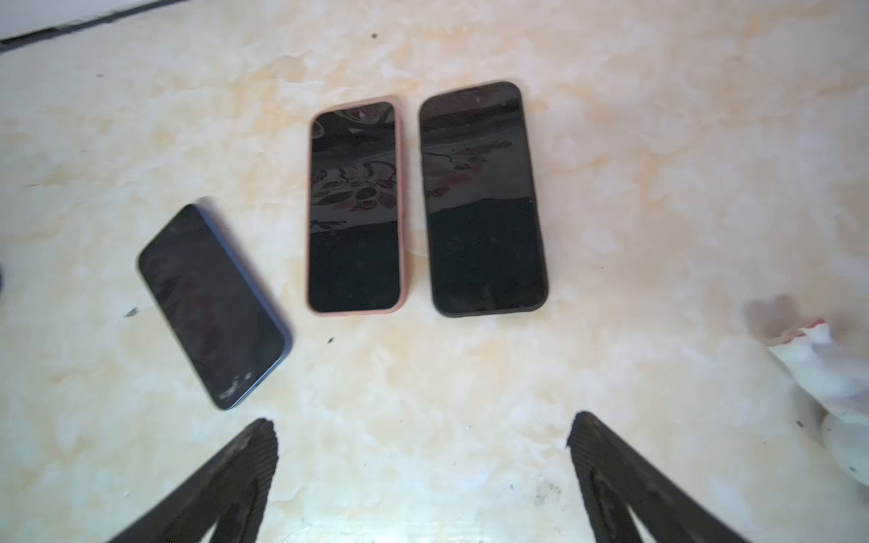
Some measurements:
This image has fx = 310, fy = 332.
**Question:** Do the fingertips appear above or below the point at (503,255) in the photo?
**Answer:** Below

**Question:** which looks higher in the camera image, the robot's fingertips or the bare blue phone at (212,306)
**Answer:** The bare blue phone at (212,306)

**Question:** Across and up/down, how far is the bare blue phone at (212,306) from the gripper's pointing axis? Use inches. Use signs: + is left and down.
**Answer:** (6, 2)

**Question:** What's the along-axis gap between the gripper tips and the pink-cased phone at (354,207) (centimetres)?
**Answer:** 15

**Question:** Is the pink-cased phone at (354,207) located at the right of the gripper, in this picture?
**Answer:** No

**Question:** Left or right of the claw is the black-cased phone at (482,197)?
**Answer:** right

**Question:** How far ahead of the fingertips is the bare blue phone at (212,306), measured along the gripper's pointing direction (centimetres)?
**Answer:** 13

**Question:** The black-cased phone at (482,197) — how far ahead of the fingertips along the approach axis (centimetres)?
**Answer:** 14

